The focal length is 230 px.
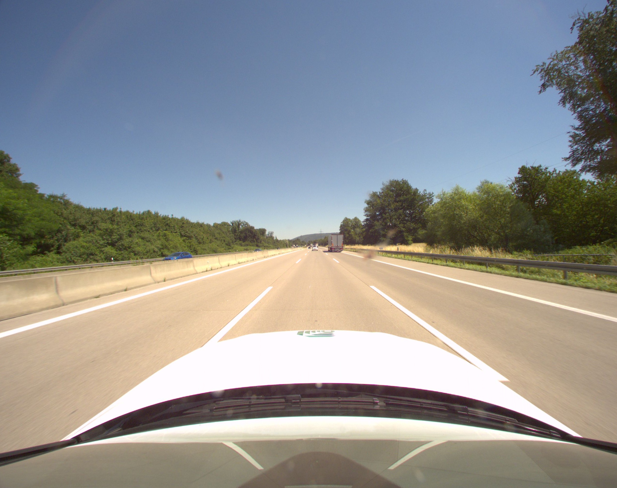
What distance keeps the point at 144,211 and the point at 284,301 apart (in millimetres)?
83068

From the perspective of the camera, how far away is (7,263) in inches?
979

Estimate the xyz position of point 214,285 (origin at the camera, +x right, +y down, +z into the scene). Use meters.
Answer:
(-3.87, 1.67, 9.05)

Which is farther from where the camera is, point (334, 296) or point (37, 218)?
point (37, 218)

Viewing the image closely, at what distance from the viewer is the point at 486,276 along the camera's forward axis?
1050cm

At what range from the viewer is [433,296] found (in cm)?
670

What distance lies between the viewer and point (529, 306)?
5411 millimetres

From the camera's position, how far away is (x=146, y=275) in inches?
374

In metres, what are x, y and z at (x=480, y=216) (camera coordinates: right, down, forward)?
(19.67, -3.02, 27.05)

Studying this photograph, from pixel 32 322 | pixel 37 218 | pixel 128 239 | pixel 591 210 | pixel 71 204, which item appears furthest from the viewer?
pixel 71 204

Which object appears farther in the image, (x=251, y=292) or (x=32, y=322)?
(x=251, y=292)

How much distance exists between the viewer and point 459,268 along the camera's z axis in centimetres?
1392

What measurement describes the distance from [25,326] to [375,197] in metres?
70.8

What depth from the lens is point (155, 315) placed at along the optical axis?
518cm

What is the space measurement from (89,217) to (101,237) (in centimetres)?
785

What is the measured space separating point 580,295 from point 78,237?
4944 centimetres

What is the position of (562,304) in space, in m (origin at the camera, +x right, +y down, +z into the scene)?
(6.07, 1.48, 5.60)

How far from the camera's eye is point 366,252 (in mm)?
40694

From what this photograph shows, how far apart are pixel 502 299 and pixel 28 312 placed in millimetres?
11754

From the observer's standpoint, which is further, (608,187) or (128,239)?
(128,239)

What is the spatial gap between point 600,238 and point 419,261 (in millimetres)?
27480

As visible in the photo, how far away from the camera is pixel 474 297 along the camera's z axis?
6515mm

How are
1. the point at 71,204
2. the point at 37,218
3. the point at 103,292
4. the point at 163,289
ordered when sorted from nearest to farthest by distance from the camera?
1. the point at 103,292
2. the point at 163,289
3. the point at 37,218
4. the point at 71,204
